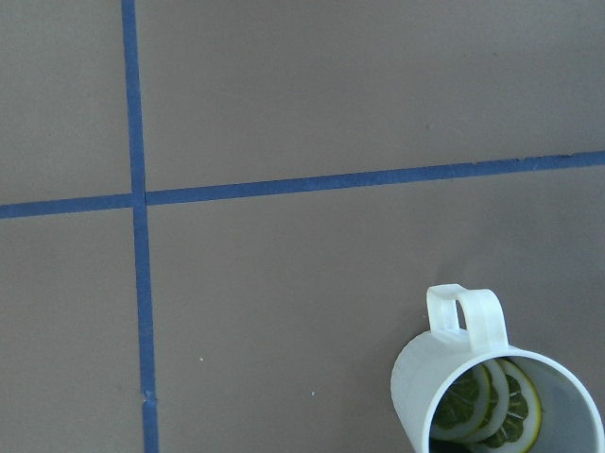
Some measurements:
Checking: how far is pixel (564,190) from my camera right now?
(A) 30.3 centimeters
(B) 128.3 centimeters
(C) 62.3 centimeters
(A) 30.3 centimeters
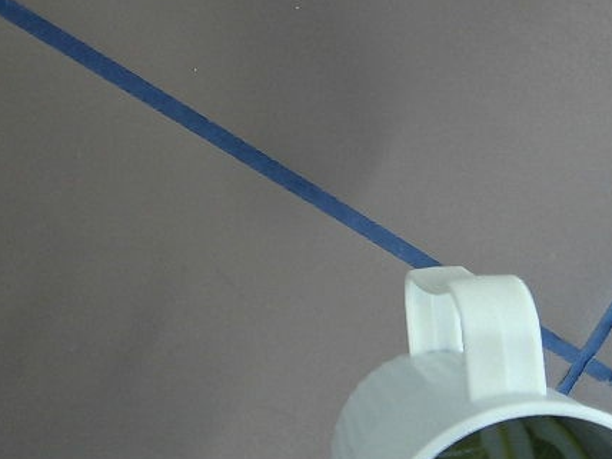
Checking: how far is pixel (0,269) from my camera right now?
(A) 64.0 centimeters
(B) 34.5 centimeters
(B) 34.5 centimeters
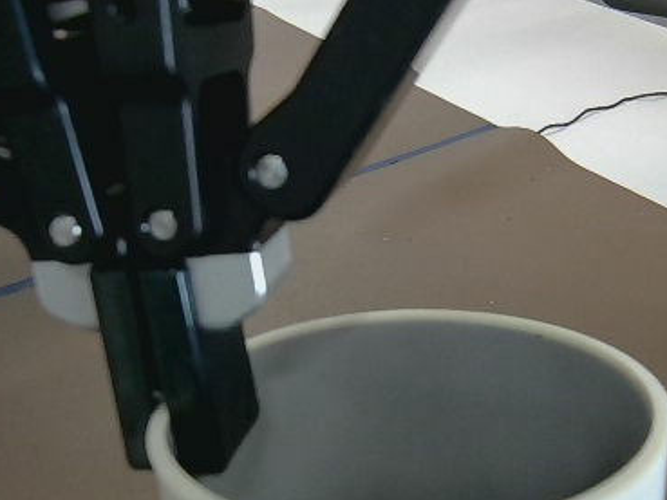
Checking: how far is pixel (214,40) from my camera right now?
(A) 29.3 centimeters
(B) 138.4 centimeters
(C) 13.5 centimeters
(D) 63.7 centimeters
(C) 13.5 centimeters
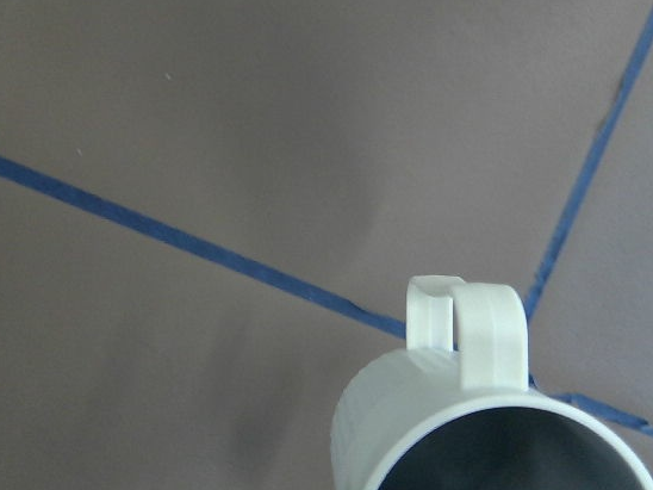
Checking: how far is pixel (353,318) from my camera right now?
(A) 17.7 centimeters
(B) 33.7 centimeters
(B) 33.7 centimeters
